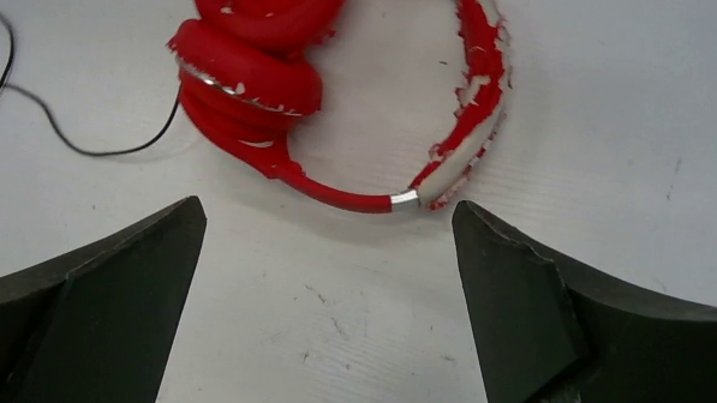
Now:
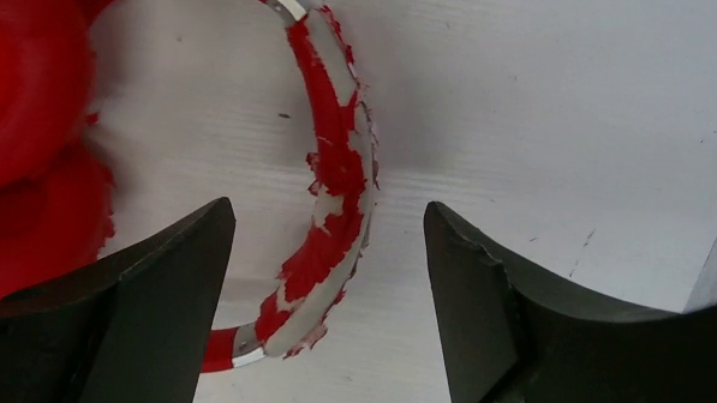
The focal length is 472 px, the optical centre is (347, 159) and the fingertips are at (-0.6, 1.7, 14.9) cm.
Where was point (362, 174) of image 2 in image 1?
[501, 65]
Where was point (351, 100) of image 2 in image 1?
[496, 23]
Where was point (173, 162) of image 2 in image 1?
[361, 90]
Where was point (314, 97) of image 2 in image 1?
[470, 26]
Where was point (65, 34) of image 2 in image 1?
out of view
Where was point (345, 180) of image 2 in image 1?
[490, 66]
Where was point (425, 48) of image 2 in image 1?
[539, 25]
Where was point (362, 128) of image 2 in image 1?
[503, 40]
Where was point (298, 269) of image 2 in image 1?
[449, 137]
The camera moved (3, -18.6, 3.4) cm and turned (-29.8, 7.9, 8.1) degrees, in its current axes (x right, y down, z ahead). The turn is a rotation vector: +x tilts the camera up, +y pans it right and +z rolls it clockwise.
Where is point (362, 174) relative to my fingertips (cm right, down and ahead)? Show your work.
In image 1: (501, 65)
Lens distortion: small
Without the rotation = (501, 65) rotated by (29.8, -7.9, -8.1) degrees = (427, -266)
Shift in y = -266 - 174 = -440 px
Pixels from centre = -266 - 159 = -425 px
Depth = (focal length · move down - pixels from centre · move ahead) / shift = (472 · (-18.6) - (-425) · 3.4) / (-440) = (-8779.2 - (-1445)) / (-440) = -7334.2 / (-440) = 16.7 cm
Right of the camera = (x - centre x) · depth / focal length = (362 - 347) · 16.7 / 472 = 0.5 cm
Down from the camera = (y - centre y) · depth / focal length = (174 - 159) · 16.7 / 472 = 0.5 cm
From the fingertips = (right, down, depth) - fingertips = (0.5, 0.5, 16.7) - (-0.6, 1.7, 14.9) = (1.1, -1.2, 1.8) cm
If I closed now, would that point be between the fingertips? no
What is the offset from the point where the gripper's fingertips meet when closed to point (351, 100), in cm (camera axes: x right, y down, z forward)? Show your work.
In image 1: (496, 23)
Lens distortion: small
Without the rotation = (496, 23) rotated by (29.8, -7.9, -8.1) degrees = (420, -339)
Shift in y = -339 - 100 = -439 px
Pixels from centre = -339 - 159 = -498 px
Depth = (focal length · move down - pixels from centre · move ahead) / shift = (472 · (-18.6) - (-498) · 3.4) / (-439) = (-8779.2 - (-1693.2)) / (-439) = -7086 / (-439) = 16.1 cm
Right of the camera = (x - centre x) · depth / focal length = (351 - 347) · 16.1 / 472 = 0.1 cm
Down from the camera = (y - centre y) · depth / focal length = (100 - 159) · 16.1 / 472 = -2.0 cm
From the fingertips = (right, down, depth) - fingertips = (0.1, -2.0, 16.1) - (-0.6, 1.7, 14.9) = (0.7, -3.7, 1.2) cm
If I closed now, would that point be between the fingertips? no
